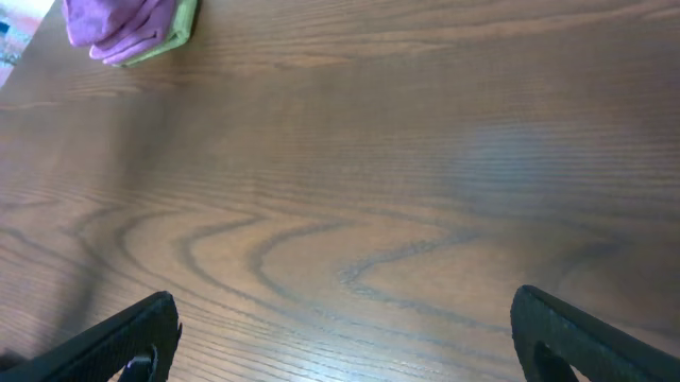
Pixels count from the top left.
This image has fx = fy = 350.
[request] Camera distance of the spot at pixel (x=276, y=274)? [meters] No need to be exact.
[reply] 0.31
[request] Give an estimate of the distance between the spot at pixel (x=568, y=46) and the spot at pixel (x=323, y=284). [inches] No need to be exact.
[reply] 11
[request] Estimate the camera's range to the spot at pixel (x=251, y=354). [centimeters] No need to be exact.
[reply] 29
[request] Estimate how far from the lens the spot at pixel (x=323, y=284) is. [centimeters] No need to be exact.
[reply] 28
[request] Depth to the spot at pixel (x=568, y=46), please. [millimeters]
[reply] 276
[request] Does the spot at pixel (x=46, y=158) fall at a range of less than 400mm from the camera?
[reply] no
